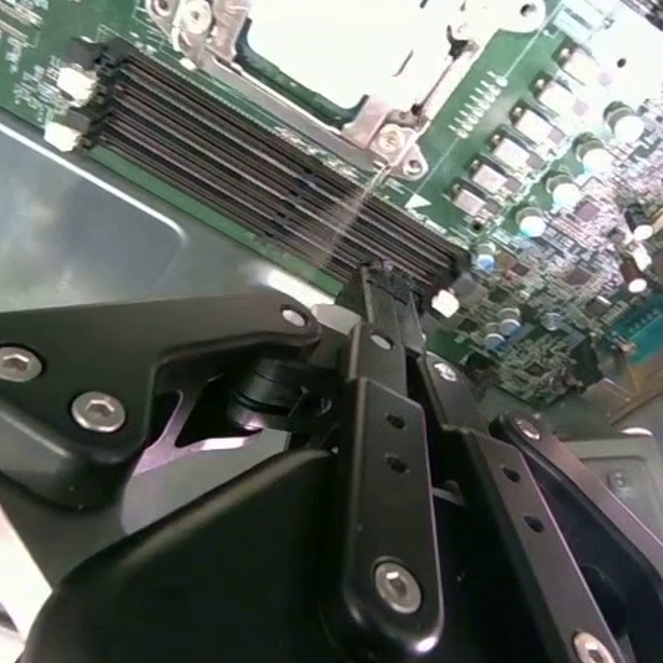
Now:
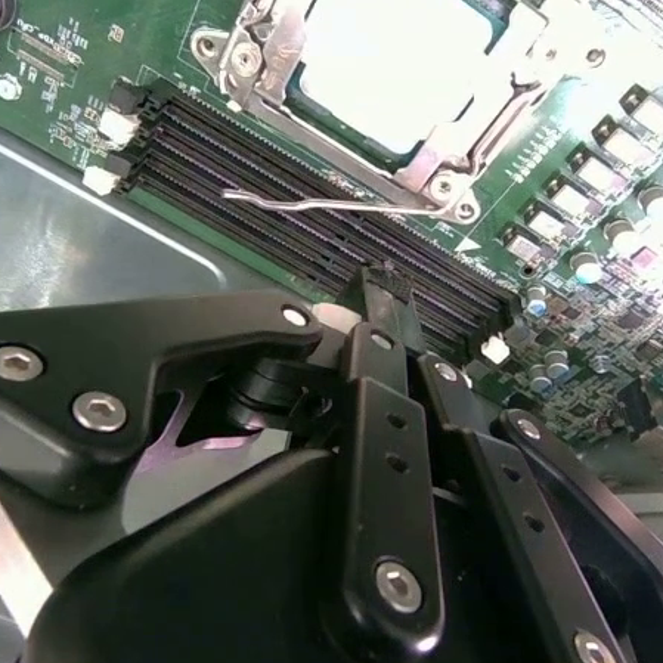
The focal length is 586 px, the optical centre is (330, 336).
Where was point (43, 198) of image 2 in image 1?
[9, 157]
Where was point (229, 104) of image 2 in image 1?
[183, 61]
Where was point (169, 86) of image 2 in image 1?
[126, 45]
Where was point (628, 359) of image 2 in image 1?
[578, 316]
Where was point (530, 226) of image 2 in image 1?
[475, 181]
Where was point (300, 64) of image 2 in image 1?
[247, 20]
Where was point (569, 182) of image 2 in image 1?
[509, 136]
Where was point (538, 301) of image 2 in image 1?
[485, 256]
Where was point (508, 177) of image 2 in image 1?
[452, 133]
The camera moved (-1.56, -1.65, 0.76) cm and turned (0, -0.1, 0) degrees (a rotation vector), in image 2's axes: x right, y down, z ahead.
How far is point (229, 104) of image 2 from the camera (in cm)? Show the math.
In image 1: (183, 61)
Lens distortion: small
Corrected for the turn = (183, 61) rotated by (0, 0.1, 0) degrees = (184, 61)
Parallax in x = 184 - 229 = -45 px
Pixels from centre = 184 - 330 = -146 px
Depth = (focal length * move right - pixels from centre * move ahead) / parallax = (586 * (-1.56) - (-146) * 0.76) / (-45) = (-914.16 - (-110.96)) / (-45) = -803.2 / (-45) = 17.8 cm
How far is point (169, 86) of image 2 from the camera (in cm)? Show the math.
In image 1: (126, 45)
Lens distortion: small
Corrected for the turn = (126, 45) rotated by (0, 0.1, 0) degrees = (127, 45)
Parallax in x = 127 - 169 = -42 px
Pixels from centre = 127 - 330 = -203 px
Depth = (focal length * move right - pixels from centre * move ahead) / parallax = (586 * (-1.56) - (-203) * 0.76) / (-42) = (-914.16 - (-154.28)) / (-42) = -759.88 / (-42) = 18.1 cm
